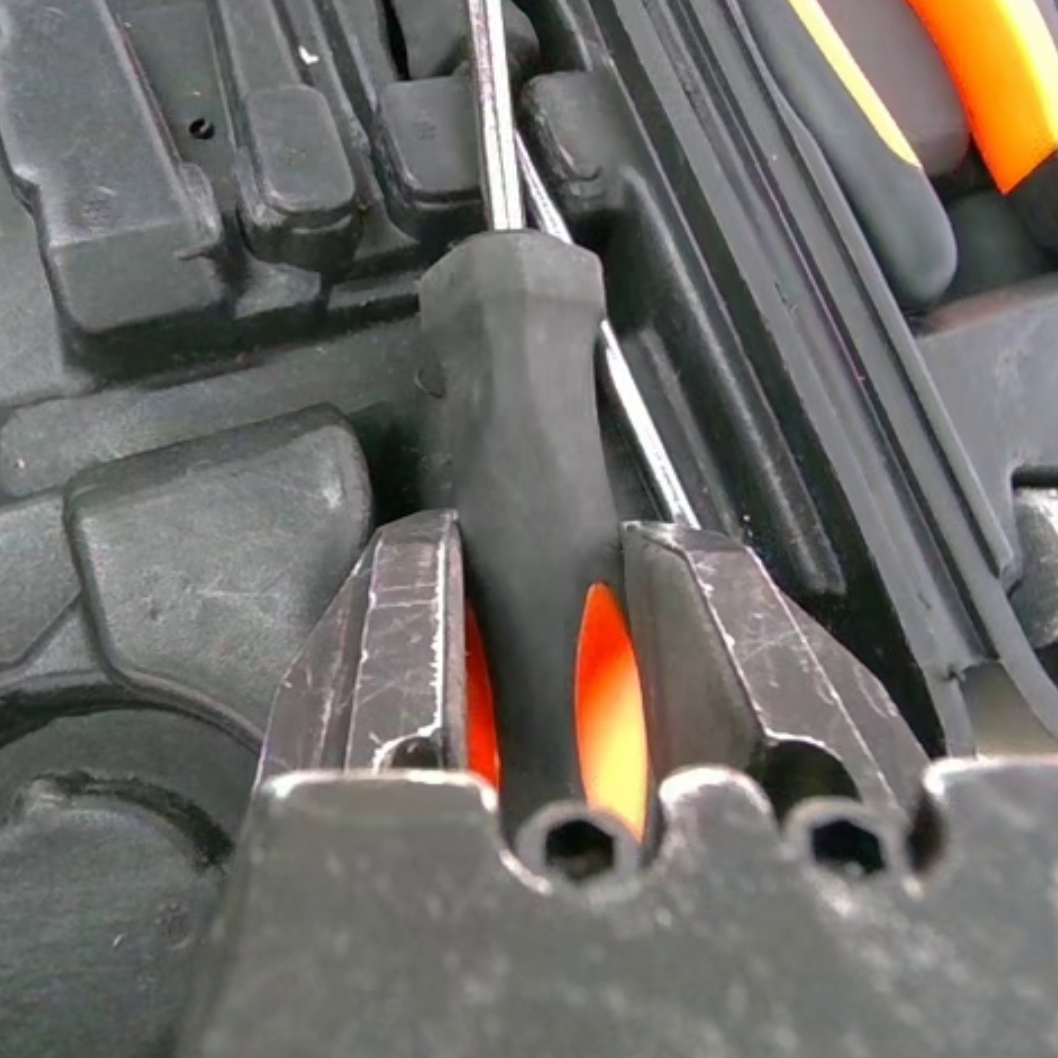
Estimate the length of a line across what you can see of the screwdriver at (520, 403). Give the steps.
Physical span ≈ 1.8 cm
Edge pixels: (445, 409), (595, 399)
Apparent span = √((595 - 445)² + (409 - 399)²) = 150 px
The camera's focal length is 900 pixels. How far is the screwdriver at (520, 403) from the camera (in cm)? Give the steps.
Distance from the camera = focal length × physical span / apparent span = 900 × 1.8 / 150 = 10.8 cm
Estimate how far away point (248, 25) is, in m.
0.126
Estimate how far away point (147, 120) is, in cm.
11.6
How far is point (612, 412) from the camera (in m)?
0.122
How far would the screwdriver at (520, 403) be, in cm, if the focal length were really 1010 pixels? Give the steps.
Distance from the camera = focal length × physical span / apparent span = 1010 × 1.8 / 150 = 12.1 cm
